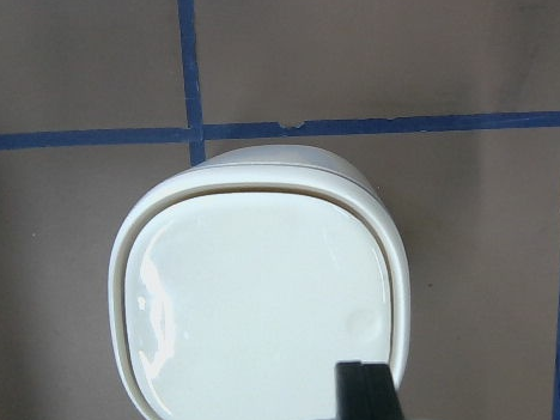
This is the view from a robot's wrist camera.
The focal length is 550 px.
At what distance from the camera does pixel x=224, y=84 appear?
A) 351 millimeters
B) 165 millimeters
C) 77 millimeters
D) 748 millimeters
A
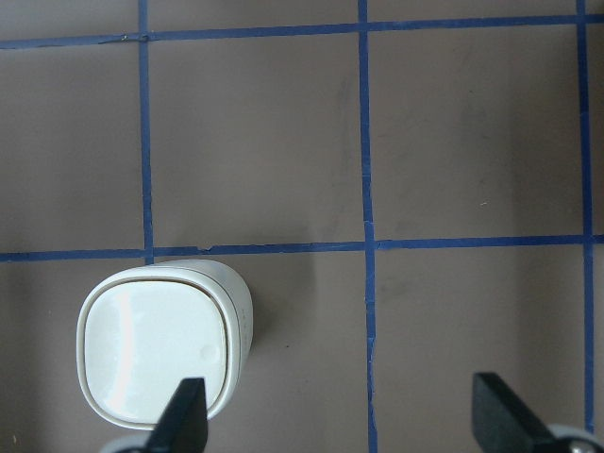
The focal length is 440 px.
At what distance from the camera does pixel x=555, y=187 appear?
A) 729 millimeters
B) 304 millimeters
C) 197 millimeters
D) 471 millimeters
D
